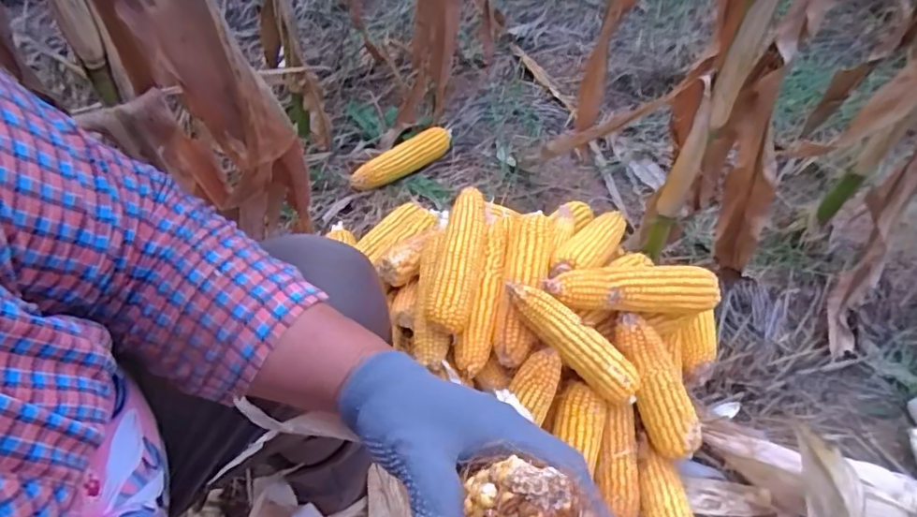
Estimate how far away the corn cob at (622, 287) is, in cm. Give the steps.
Edge pixels: (545, 289), (720, 289)
Actual span ≈ 22.3 cm
Span in the image = 720 - 545 = 175 px
Focal length ≈ 580 px
Distance = focal length · actual span / span in the image = 580 · 22.3 / 175 = 73.9 cm
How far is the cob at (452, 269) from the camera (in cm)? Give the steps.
Edge pixels: (475, 187), (443, 329)
Actual span ≈ 19.0 cm
Span in the image = √((475 - 443)² + (329 - 187)²) = 146 px
Distance = focal length · actual span / span in the image = 580 · 19.0 / 146 = 75.5 cm
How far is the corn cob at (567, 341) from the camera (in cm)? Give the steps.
Edge pixels: (507, 282), (635, 400)
Actual span ≈ 21.3 cm
Span in the image = √((635 - 507)² + (400 - 282)²) = 174 px
Distance = focal length · actual span / span in the image = 580 · 21.3 / 174 = 71.0 cm
